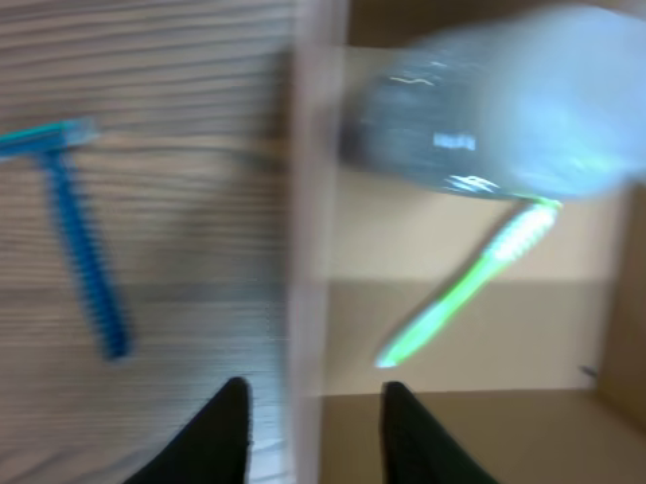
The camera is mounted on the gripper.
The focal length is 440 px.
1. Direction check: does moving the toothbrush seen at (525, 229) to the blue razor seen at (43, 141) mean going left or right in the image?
left
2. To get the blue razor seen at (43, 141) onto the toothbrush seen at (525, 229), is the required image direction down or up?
down
